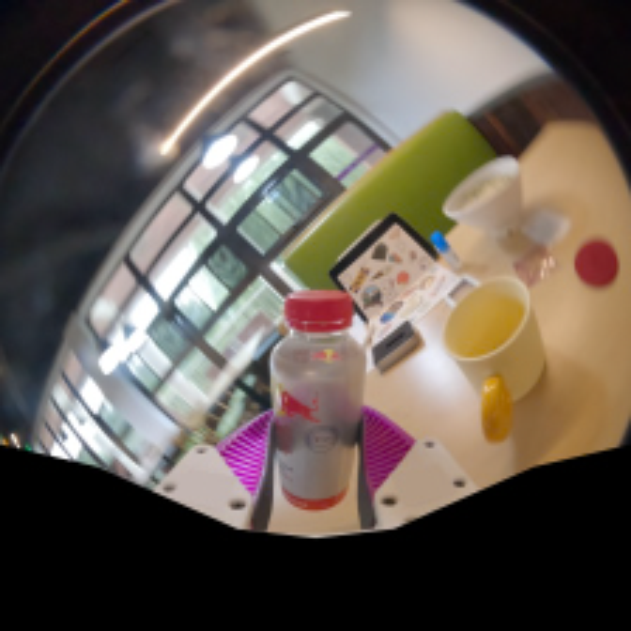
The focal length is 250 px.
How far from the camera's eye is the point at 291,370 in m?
0.100

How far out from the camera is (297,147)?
2.595 m

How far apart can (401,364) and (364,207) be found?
0.887 m

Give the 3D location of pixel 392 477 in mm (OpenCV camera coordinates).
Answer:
(28, 59, 72)

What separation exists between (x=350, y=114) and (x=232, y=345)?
3.516m

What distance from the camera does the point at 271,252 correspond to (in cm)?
288.1

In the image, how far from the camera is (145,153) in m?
1.766

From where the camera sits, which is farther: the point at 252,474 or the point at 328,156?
the point at 328,156

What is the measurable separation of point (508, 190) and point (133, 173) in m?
3.292

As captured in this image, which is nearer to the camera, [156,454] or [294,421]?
[294,421]

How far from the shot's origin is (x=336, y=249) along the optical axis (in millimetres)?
1115

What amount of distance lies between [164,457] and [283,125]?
15.539 ft

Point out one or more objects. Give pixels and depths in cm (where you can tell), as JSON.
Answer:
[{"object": "green panel", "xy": [409, 181], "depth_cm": 96.6}, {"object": "dark tablet-like card", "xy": [384, 269], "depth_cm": 58.6}, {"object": "yellow cup", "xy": [494, 336], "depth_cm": 20.1}, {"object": "clear plastic water bottle", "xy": [319, 404]}, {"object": "red cap", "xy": [322, 314], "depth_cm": 10.0}, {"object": "white table", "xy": [578, 353]}]

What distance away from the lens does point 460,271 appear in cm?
41.2

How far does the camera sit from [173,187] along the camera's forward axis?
244.6 cm

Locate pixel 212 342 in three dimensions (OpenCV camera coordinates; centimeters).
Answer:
(-137.1, 36.9, 302.2)

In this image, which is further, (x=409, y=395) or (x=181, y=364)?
(x=181, y=364)

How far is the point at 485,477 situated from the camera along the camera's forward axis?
5.06 inches
